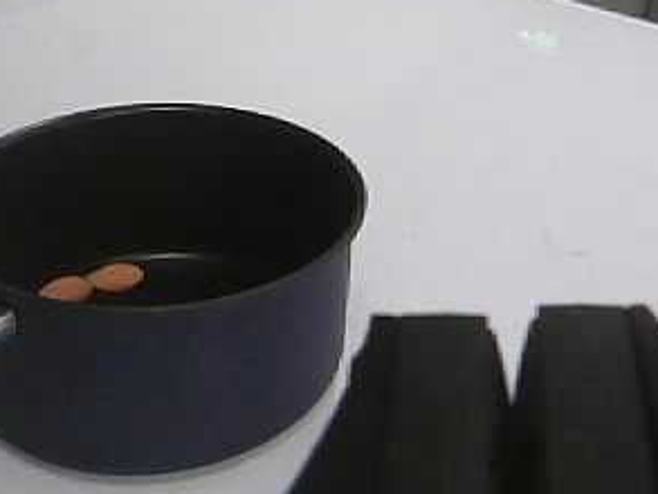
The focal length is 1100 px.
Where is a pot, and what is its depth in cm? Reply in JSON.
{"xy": [165, 376], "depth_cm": 40.7}
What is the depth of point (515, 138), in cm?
74.6
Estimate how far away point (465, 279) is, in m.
0.585
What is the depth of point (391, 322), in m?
0.124
